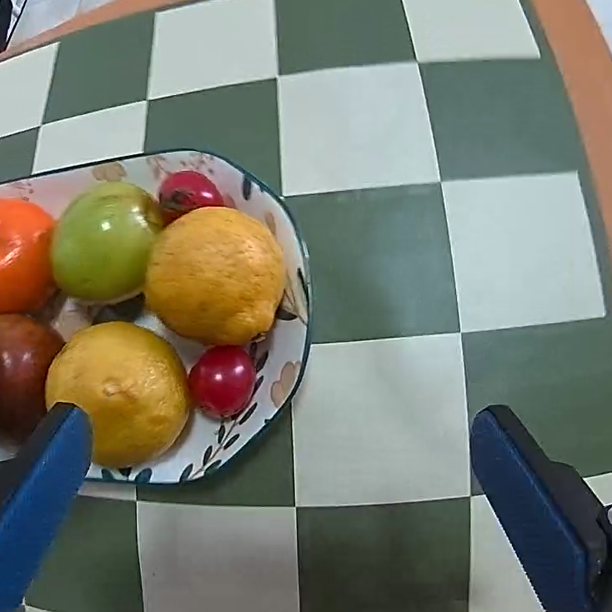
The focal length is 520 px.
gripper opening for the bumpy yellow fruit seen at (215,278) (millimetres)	54
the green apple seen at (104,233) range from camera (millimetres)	212
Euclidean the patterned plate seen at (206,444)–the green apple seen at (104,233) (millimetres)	102
